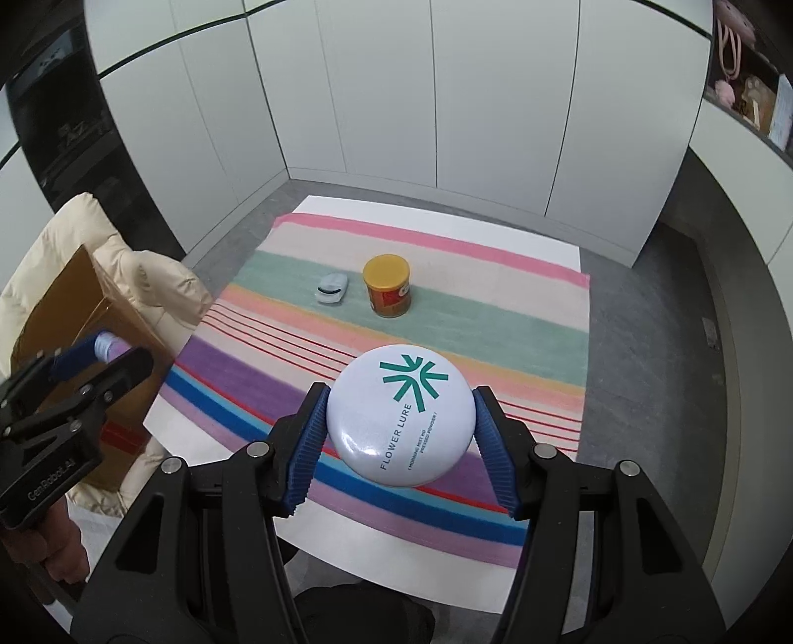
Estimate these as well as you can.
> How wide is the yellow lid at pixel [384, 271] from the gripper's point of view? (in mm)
I'd put it at 56 millimeters.
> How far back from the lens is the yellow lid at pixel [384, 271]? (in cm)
Approximately 36.7 centimeters.
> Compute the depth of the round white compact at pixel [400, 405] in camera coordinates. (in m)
0.105 meters, roughly.
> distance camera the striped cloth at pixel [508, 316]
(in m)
About 0.386 meters from the camera.
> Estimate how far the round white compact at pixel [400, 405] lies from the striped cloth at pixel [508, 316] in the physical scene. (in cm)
I get 31.8 centimeters.
